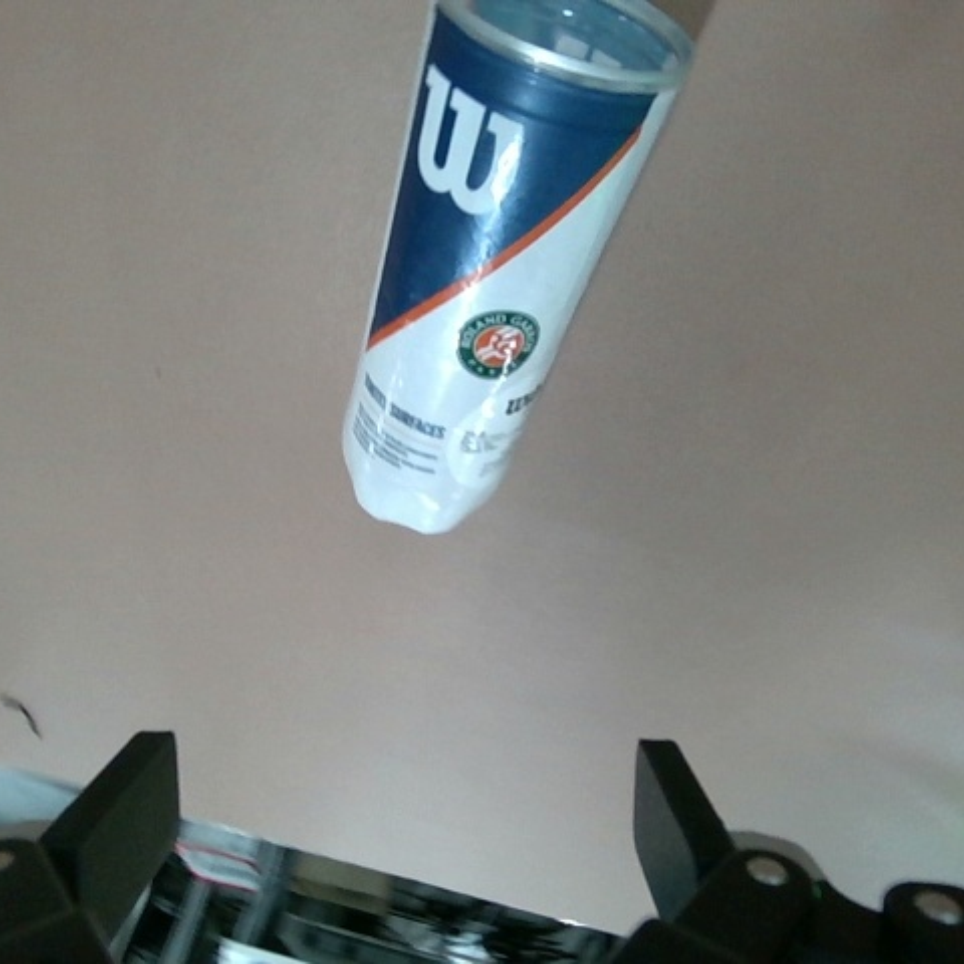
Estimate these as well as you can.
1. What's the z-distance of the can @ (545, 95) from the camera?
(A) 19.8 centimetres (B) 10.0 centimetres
A
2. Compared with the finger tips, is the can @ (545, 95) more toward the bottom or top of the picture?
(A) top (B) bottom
A
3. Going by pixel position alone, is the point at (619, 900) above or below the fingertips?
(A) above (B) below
B
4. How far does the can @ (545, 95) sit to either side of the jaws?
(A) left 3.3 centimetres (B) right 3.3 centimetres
B
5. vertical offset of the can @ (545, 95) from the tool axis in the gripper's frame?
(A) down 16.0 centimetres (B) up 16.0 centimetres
B
